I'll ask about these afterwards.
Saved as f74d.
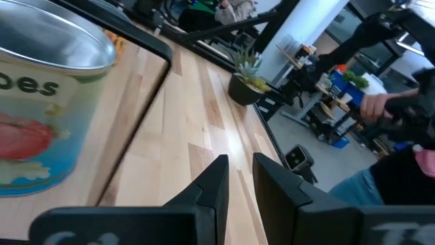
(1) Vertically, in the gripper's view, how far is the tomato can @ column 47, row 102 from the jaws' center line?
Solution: In the gripper frame, the vertical correction needed to align with the tomato can @ column 47, row 102 is 30 mm up.
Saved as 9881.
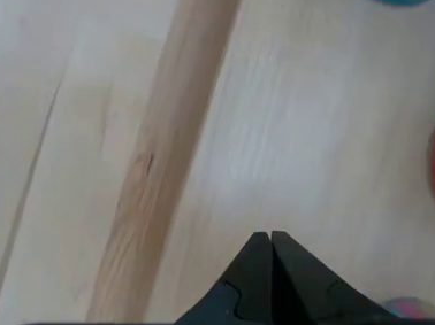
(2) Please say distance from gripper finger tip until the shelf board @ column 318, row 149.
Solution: Measured at the fingertips, my distance to the shelf board @ column 318, row 149 is 82 mm.
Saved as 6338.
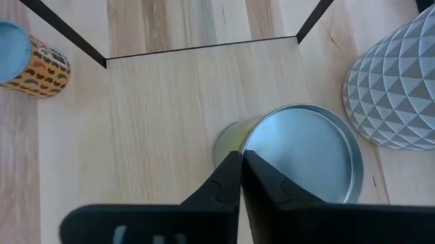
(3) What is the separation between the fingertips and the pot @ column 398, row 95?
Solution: Measured from the fingertips, the pot @ column 398, row 95 is 169 mm away.
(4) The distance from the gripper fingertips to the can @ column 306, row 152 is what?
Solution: The distance separating the can @ column 306, row 152 from the fingertips is 40 mm.
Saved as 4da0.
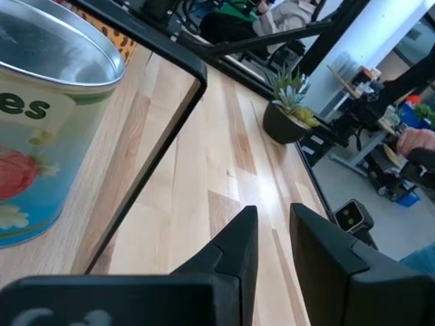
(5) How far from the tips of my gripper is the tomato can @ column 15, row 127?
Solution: From the end effector fingertips to the tomato can @ column 15, row 127 it is 96 mm.
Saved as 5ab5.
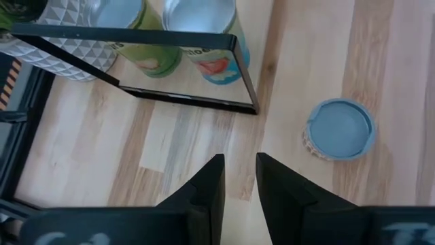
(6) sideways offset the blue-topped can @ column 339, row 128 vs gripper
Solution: The side-to-side move that centers the gripper on the blue-topped can @ column 339, row 128 is 116 mm to the right.
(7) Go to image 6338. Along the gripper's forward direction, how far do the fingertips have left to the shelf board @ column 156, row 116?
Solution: The forward distance from the fingertips along the approach axis to the shelf board @ column 156, row 116 is 111 mm.
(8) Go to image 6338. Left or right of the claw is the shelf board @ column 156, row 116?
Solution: Relative to my fingers, the shelf board @ column 156, row 116 is on my left.
